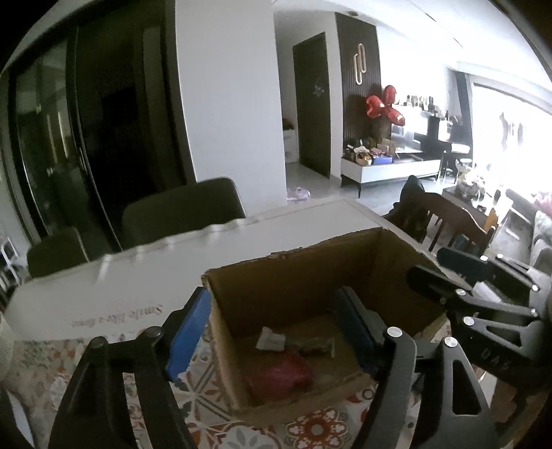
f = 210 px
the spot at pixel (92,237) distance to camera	1186 millimetres
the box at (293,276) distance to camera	245 millimetres
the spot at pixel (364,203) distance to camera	2145 millimetres
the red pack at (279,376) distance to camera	220 millimetres
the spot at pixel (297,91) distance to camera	2871 millimetres
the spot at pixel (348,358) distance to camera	249 millimetres
